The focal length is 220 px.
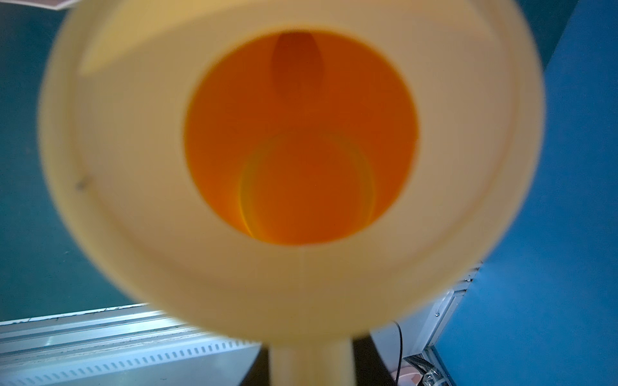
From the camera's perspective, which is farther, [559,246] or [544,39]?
[559,246]

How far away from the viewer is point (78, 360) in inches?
13.14

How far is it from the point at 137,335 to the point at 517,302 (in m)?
0.618

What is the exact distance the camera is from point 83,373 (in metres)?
0.351

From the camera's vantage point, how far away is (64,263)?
0.806 ft

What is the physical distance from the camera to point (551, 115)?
26.9cm

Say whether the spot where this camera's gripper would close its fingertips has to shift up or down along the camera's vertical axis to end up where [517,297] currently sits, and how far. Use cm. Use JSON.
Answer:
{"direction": "down", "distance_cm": 11.7}

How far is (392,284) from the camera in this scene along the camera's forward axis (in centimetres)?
6.4

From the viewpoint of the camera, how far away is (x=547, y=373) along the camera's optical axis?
1.084 ft

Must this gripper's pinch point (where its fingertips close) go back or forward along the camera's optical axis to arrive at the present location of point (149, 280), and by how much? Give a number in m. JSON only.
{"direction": "back", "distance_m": 0.027}

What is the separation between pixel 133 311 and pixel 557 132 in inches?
24.11

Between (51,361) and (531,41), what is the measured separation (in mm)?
729

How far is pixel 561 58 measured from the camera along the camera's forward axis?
23.8cm

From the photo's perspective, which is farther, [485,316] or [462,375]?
[462,375]

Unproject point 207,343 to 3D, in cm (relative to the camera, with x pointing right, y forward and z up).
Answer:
(-17.5, 37.9, -25.2)

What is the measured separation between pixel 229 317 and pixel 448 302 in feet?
1.790

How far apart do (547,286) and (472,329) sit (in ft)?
0.637

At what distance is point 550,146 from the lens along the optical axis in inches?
11.04

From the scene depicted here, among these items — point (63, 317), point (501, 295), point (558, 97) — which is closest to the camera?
point (558, 97)

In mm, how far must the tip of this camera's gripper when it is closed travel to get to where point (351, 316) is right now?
43

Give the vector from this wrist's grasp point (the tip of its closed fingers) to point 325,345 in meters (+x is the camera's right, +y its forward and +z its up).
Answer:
(0.004, -0.046, 0.017)

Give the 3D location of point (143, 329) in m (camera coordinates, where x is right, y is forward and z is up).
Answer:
(-0.253, 0.334, -0.203)

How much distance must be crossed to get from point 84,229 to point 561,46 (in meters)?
0.413

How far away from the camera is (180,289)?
7.0 centimetres

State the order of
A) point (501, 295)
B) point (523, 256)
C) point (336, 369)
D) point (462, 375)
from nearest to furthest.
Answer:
point (336, 369)
point (523, 256)
point (501, 295)
point (462, 375)

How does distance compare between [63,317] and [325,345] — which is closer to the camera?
[325,345]

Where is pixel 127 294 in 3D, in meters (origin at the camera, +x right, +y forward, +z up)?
(-0.236, 0.285, -0.129)
